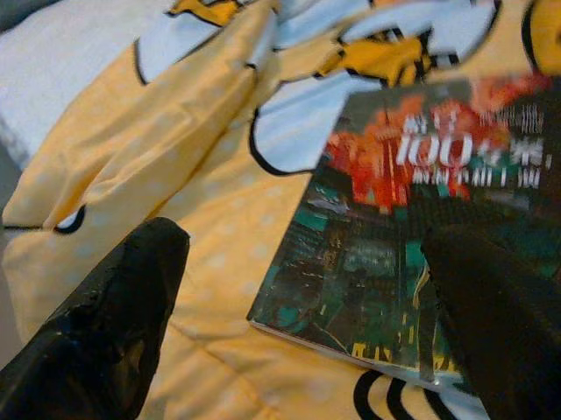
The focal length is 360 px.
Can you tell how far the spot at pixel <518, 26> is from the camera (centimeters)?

I'd say 26.6 cm.

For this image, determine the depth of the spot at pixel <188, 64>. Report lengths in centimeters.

Approximately 33.9 cm.

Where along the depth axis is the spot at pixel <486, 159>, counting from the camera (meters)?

Estimated at 0.205 m.

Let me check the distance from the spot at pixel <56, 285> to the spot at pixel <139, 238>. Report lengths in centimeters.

Around 22.3 cm, point to point.

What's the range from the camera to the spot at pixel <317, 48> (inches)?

Its depth is about 13.7 in.

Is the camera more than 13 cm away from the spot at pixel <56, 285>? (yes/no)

yes

